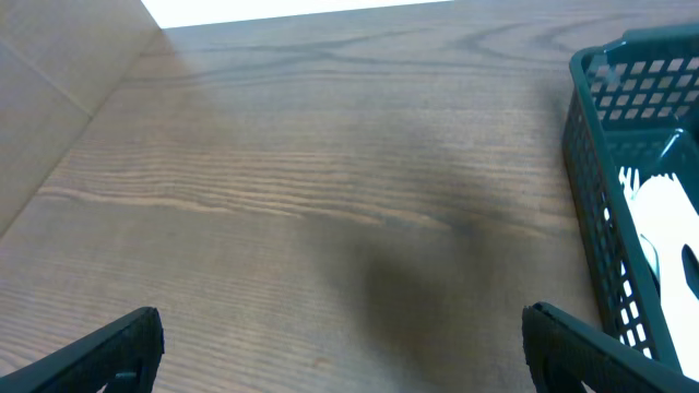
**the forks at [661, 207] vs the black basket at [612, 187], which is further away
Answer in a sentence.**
Comparing the black basket at [612, 187] and the forks at [661, 207], the more distant object is the forks.

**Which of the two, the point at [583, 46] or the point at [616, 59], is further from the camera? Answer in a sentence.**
Comparing the point at [616, 59] and the point at [583, 46], the more distant object is the point at [583, 46].

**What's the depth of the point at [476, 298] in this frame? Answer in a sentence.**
The point at [476, 298] has a depth from the camera of 27.2 cm.

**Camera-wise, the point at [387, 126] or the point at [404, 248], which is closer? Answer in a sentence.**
In this photo, of the point at [387, 126] and the point at [404, 248], the one closer to the camera is the point at [404, 248].

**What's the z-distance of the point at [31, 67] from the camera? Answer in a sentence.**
In this image, the depth of the point at [31, 67] is roughly 44.1 cm.

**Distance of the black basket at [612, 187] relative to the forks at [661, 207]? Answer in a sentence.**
Between the forks at [661, 207] and the black basket at [612, 187], the distance is 10.8 cm.

